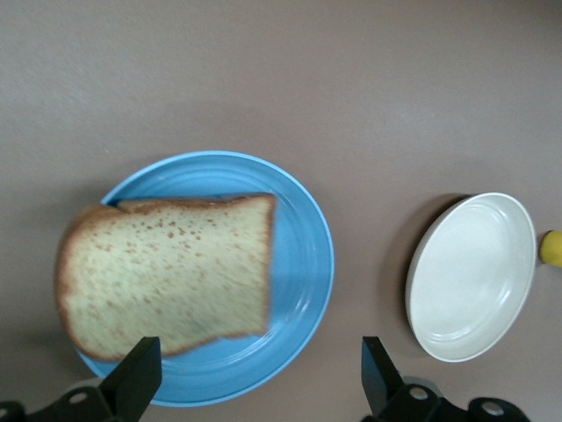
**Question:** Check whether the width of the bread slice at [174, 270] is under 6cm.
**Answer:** no

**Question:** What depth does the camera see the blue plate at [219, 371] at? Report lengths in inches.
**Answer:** Measured from the camera, the blue plate at [219, 371] is 11.1in away.

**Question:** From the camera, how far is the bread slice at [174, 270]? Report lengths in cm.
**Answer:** The bread slice at [174, 270] lies at roughly 22.1cm from the camera.

